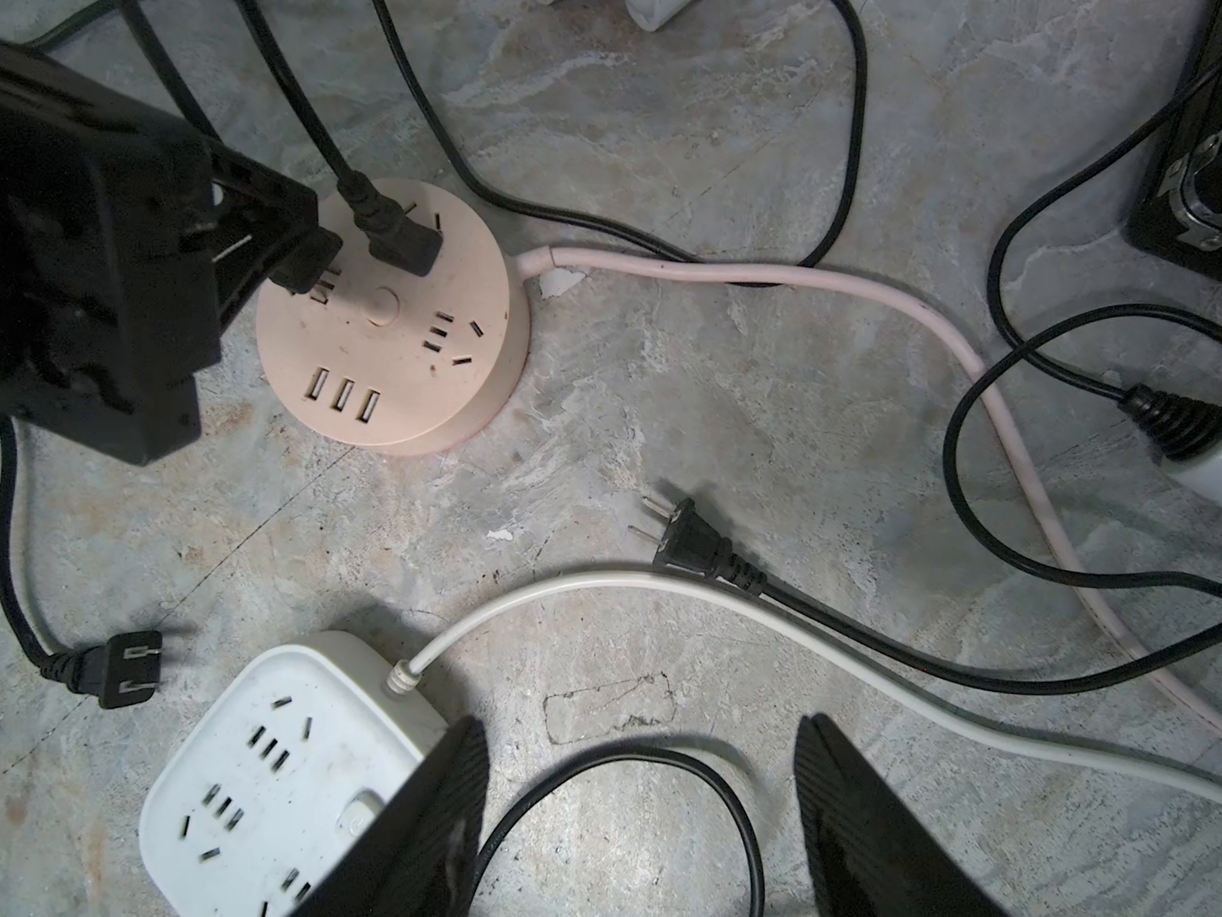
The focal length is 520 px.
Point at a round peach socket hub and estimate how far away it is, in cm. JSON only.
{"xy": [392, 354], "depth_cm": 21.1}
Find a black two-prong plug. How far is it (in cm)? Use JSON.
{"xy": [692, 549], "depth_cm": 20.8}
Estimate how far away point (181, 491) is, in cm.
23.8
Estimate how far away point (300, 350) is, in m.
0.213
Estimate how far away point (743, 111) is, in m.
0.248
